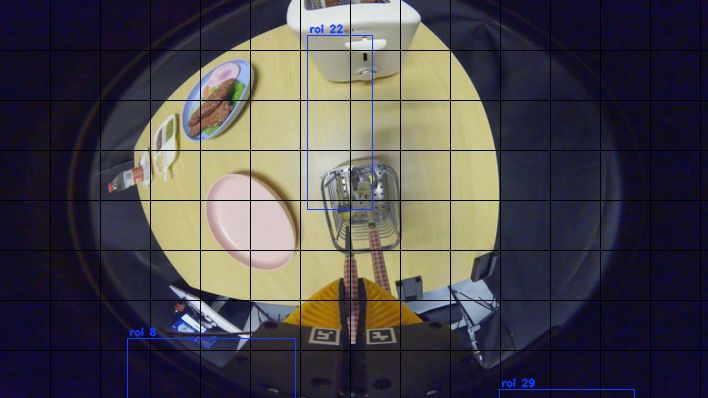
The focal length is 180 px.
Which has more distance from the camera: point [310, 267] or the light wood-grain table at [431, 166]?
point [310, 267]
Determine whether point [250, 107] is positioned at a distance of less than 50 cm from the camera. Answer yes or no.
yes
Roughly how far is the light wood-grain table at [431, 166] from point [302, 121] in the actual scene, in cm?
21.1 cm
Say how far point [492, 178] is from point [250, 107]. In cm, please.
44.9 cm
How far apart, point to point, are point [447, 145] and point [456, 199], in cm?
10.3 cm
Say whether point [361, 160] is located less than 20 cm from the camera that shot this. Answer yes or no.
no
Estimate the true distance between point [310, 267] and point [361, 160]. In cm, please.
24.4 cm
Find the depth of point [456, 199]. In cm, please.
26.2 cm
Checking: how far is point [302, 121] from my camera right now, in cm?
23.6 cm
